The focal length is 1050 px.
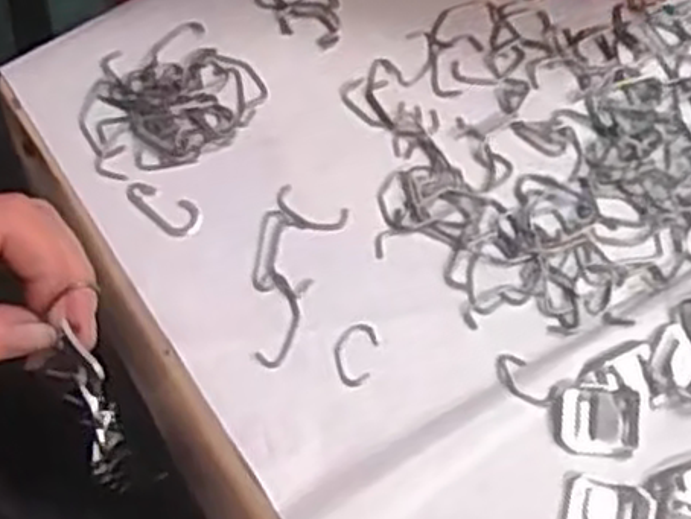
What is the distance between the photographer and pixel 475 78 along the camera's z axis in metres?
0.535

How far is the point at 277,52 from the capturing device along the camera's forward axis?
0.526 metres

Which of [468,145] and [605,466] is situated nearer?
[605,466]

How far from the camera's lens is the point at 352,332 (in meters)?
0.478

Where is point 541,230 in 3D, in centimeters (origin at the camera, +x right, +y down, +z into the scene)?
(8.9, -1.3, 50.8)

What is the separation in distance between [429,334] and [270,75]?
0.150 metres

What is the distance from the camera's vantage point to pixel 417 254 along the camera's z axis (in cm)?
49.8

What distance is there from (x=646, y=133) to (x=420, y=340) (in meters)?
0.155

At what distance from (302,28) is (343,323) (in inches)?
6.08

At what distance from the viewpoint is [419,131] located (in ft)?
1.710

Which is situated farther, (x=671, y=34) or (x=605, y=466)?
(x=671, y=34)

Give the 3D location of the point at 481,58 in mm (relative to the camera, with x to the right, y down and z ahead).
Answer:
(65, -98, 539)

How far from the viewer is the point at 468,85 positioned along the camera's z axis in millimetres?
533

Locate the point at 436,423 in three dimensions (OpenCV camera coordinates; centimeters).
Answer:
(3.9, 7.3, 46.8)

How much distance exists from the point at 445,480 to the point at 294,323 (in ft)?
0.313

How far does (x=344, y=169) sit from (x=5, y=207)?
21.0 centimetres

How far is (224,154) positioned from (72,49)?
95 mm

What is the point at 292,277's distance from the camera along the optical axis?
48.6 cm

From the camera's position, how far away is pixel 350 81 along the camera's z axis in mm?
525

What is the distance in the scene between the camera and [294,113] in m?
0.518
